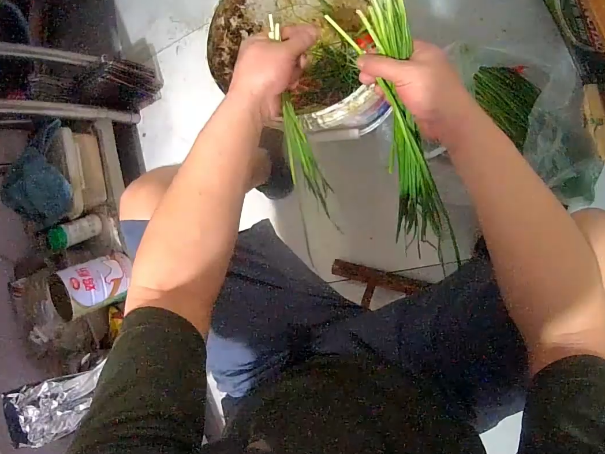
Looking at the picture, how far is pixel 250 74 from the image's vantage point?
33.4 centimetres

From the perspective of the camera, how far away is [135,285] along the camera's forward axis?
0.30 metres

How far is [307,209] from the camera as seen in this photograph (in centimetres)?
87.9

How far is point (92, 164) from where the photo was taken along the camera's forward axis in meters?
0.84

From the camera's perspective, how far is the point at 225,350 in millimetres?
469

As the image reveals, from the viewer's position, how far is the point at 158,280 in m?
0.30

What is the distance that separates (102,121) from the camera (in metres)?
0.88

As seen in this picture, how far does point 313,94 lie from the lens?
0.64 meters
